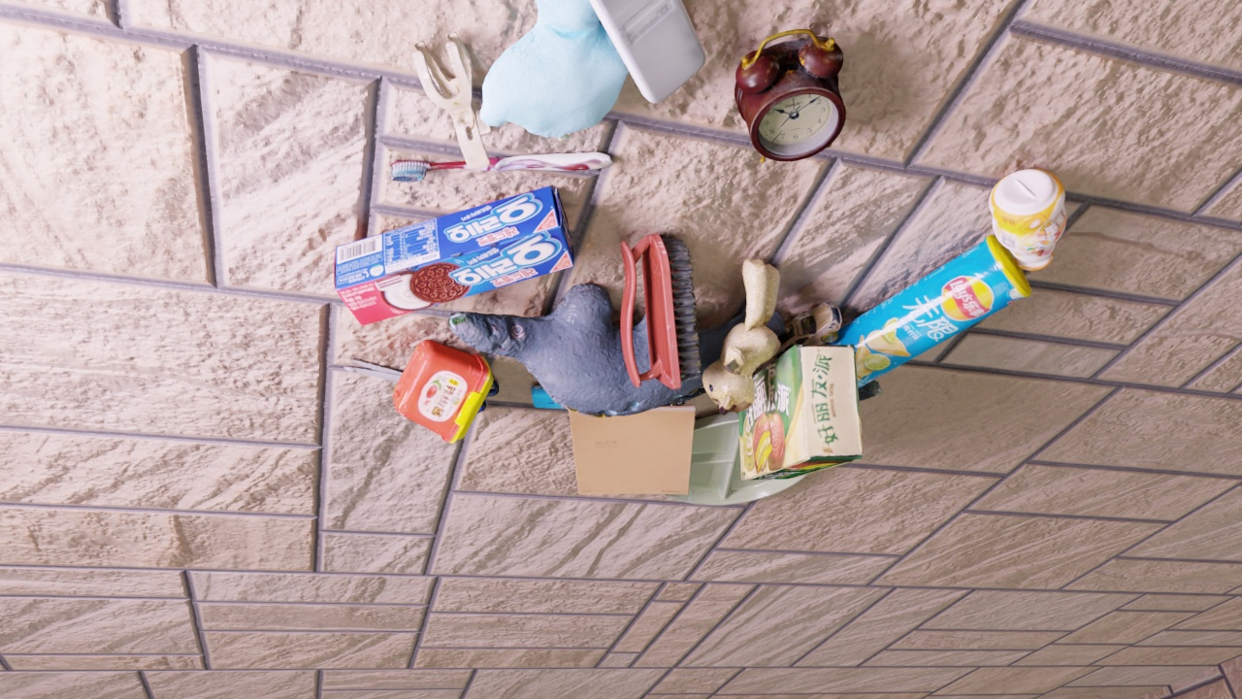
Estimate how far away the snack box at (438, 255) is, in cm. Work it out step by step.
Opposite edges: (335, 290), (565, 225)
Real size parallel to the image plane ≈ 21.2 cm
Apparent size = sqrt((565 - 335)^2 + (290 - 225)^2) = 239 px
Focal length ≈ 890 px
Depth = focal length * real size / apparent size = 890 * 21.2 / 239 = 78.9 cm
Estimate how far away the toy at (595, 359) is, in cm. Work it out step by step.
Opposite edges: (449, 318), (702, 372)
Real size parallel to the image plane ≈ 26.8 cm
Apparent size = sqrt((702 - 449)^2 + (372 - 318)^2) = 259 px
Depth = focal length * real size / apparent size = 890 * 26.8 / 259 = 92.1 cm
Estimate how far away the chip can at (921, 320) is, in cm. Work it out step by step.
Opposite edges: (855, 356), (1017, 262)
Real size parallel to the image plane ≈ 19.4 cm
Apparent size = sqrt((1017 - 855)^2 + (356 - 262)^2) = 187 px
Depth = focal length * real size / apparent size = 890 * 19.4 / 187 = 92.3 cm
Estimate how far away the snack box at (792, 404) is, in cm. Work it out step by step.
Opposite edges: (798, 345), (798, 475)
Real size parallel to the image plane ≈ 14.1 cm
Apparent size = 475 - 345 = 130 px
Depth = focal length * real size / apparent size = 890 * 14.1 / 130 = 96.5 cm
